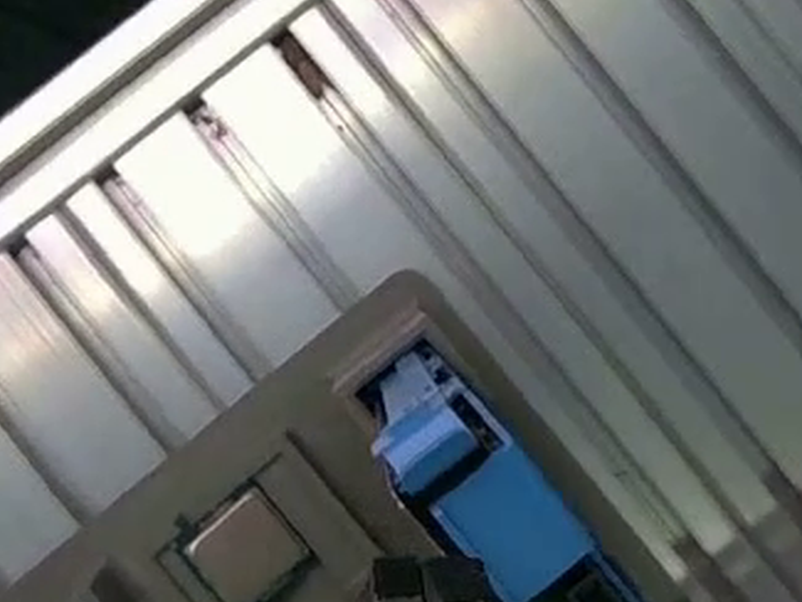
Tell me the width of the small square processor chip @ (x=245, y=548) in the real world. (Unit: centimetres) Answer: 3.2 centimetres
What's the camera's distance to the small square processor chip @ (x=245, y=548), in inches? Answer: 13.0 inches
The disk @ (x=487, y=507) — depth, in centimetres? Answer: 19.0 centimetres
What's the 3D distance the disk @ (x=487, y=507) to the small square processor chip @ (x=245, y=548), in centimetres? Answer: 16.2 centimetres
